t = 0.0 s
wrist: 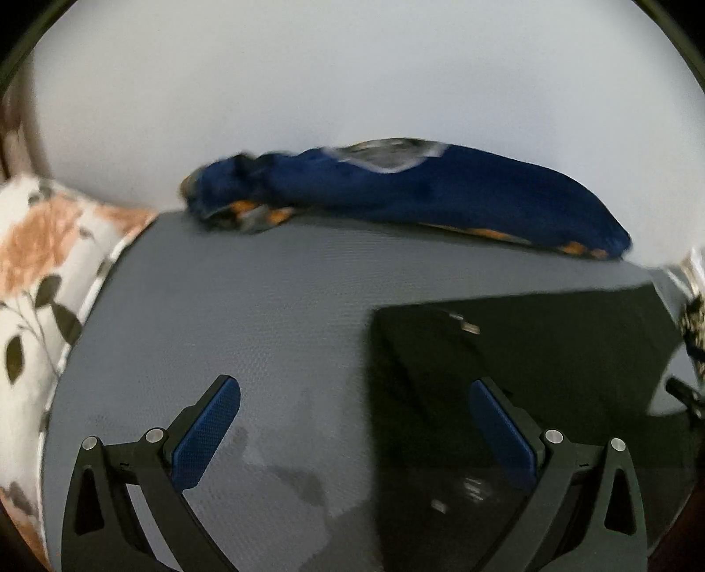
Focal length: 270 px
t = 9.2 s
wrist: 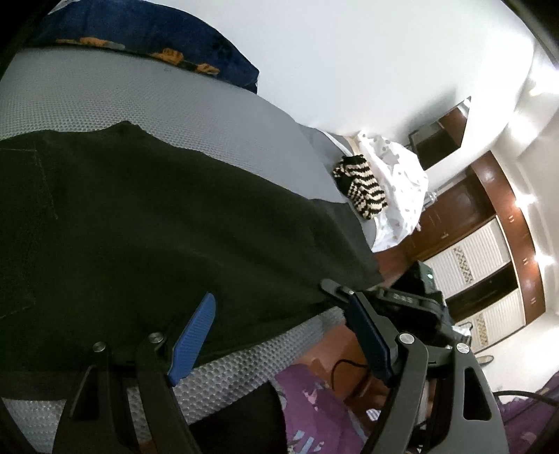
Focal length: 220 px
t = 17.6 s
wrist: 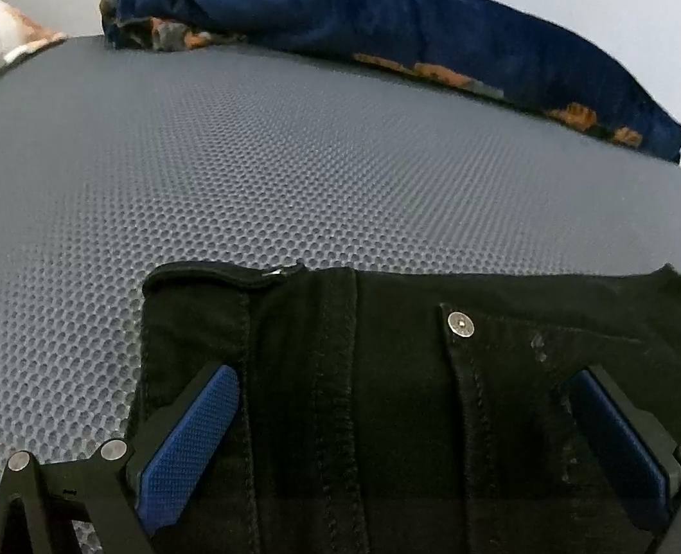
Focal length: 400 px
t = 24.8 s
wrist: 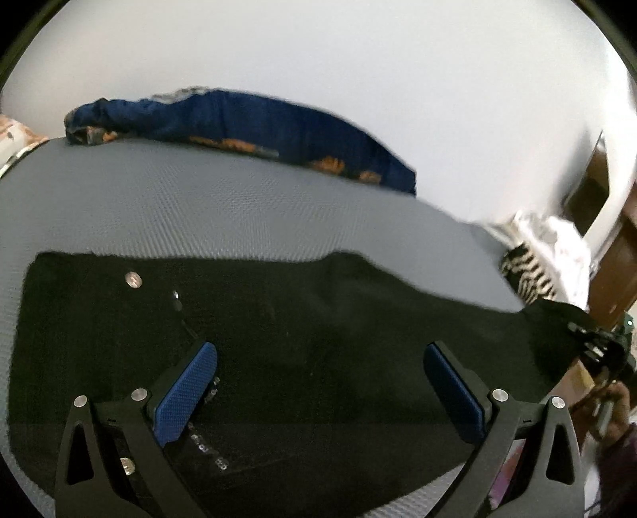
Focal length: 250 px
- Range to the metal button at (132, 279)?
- around 122 mm
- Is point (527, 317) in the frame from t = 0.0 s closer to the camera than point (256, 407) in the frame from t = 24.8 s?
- no
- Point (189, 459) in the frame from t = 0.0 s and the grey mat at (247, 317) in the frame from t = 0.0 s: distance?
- around 186 mm
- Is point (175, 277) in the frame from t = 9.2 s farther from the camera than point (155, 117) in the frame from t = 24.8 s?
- no
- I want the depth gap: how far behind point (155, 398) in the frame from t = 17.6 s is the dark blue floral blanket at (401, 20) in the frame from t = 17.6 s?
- around 230 mm
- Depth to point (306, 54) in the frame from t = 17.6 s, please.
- around 383 mm
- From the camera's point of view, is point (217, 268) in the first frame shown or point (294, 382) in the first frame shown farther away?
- point (217, 268) in the first frame shown
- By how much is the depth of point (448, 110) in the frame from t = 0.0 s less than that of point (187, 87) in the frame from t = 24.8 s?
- 46 mm
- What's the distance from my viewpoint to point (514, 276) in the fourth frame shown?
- around 639 mm
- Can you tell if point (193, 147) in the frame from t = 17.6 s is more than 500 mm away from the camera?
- no
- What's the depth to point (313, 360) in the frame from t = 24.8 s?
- around 160 mm
